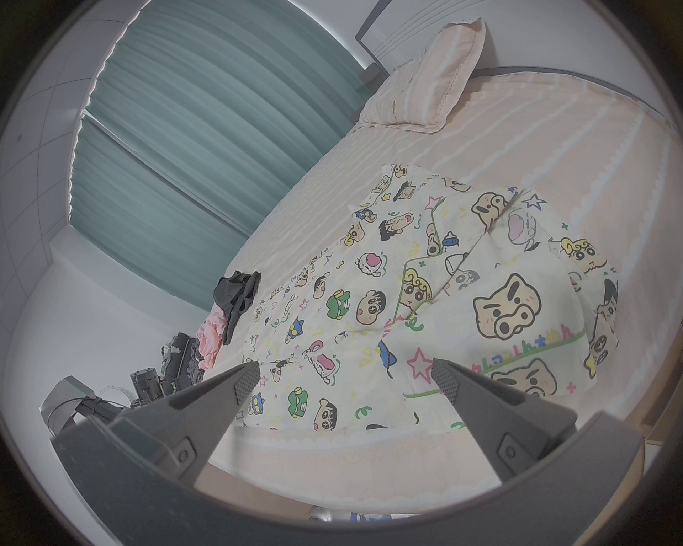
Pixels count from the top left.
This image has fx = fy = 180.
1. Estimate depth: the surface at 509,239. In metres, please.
0.152 m
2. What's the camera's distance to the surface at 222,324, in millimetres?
617 mm
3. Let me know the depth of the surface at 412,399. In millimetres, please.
136 mm
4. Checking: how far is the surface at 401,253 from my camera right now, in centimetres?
24.8 cm
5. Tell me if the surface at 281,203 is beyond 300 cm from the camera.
no
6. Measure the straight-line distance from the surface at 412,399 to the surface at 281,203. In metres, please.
1.314 m
